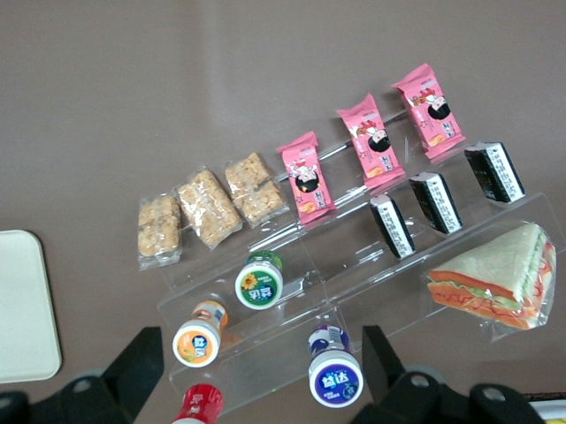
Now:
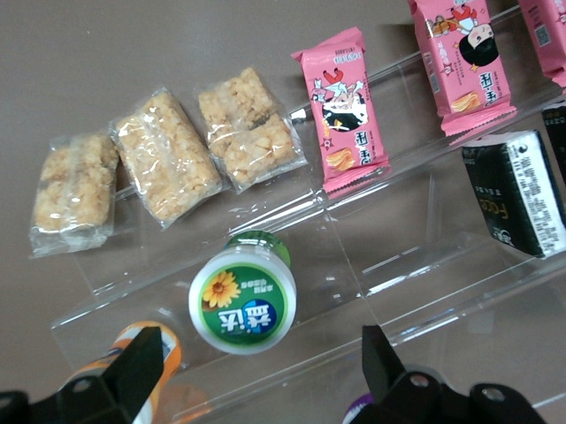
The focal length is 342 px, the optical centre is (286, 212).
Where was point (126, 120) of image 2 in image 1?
[183, 187]
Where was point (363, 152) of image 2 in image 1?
[319, 202]
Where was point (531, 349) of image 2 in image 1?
[436, 308]
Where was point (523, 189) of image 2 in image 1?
[387, 227]
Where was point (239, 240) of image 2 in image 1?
[255, 257]
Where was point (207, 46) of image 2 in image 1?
[227, 138]
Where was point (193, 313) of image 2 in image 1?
[237, 292]
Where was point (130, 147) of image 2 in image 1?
[187, 203]
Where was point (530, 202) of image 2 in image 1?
[391, 233]
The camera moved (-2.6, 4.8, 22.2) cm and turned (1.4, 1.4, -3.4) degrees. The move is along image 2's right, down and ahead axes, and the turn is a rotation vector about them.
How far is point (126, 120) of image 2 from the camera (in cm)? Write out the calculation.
In image 1: (183, 187)
Lens distortion: small
Corrected for the turn = (183, 187) rotated by (-1.4, -1.4, 3.4) degrees = (175, 189)
Parallax in y = 189 - 120 = 69 px
Pixels from centre = 189 - 212 = -23 px
Depth = (focal length · move down - pixels from centre · move ahead) / parallax = (342 · 4.8 - (-23) · 22.2) / 69 = (1641.6 - (-510.6)) / 69 = 2152.2 / 69 = 31.2 cm
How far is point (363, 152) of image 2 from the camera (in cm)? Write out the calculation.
In image 1: (319, 202)
Lens distortion: small
Corrected for the turn = (319, 202) rotated by (-1.4, -1.4, 3.4) degrees = (311, 212)
Parallax in y = 212 - 152 = 60 px
Pixels from centre = 212 - 212 = 0 px
Depth = (focal length · move down - pixels from centre · move ahead) / parallax = (342 · 4.8 - 0 · 22.2) / 60 = (1641.6 - 0) / 60 = 1641.6 / 60 = 27.4 cm
